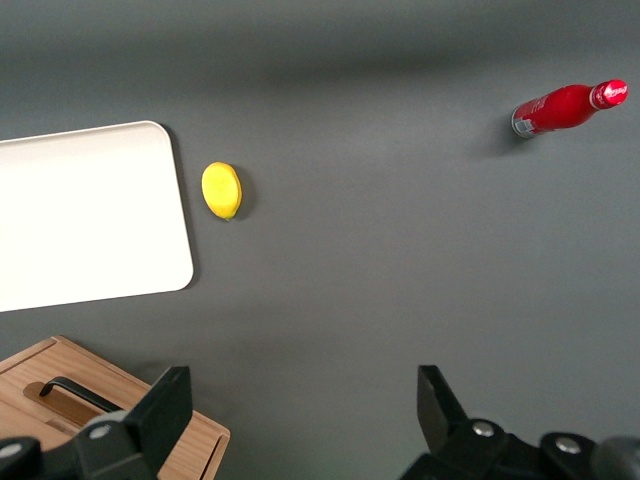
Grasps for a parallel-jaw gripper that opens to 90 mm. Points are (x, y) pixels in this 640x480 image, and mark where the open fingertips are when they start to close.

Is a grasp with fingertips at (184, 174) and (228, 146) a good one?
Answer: No

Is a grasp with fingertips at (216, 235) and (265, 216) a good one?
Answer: No

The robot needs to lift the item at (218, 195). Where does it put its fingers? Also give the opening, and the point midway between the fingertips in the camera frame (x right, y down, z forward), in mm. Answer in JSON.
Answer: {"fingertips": [[201, 199], [250, 179]], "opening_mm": 84, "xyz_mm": [-154, -79, 601]}

